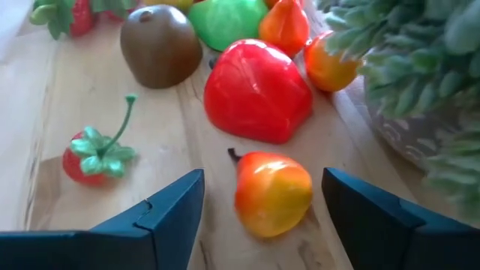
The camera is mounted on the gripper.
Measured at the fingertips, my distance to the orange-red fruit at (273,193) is 2.4 centimetres.
